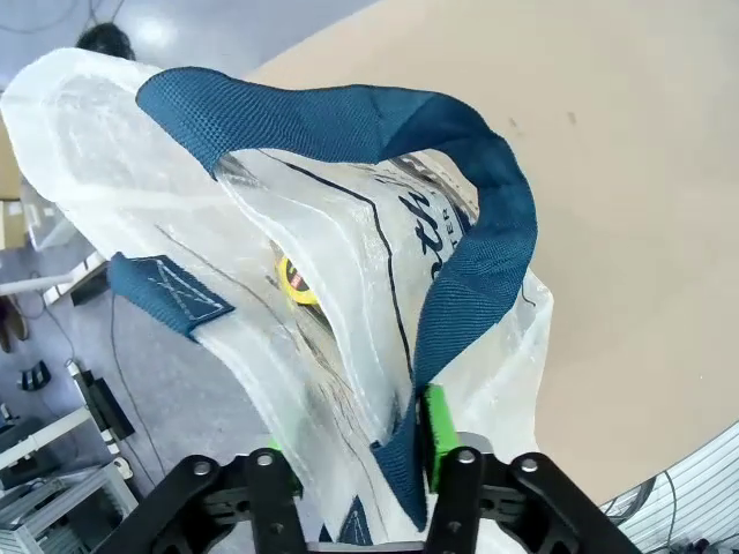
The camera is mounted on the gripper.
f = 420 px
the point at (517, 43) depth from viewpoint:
326mm
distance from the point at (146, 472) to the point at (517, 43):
1942mm
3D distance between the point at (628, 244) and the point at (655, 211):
45mm
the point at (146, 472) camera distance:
1528mm
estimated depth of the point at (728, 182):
316mm
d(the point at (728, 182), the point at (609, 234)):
167mm
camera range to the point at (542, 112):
337mm
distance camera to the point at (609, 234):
349mm
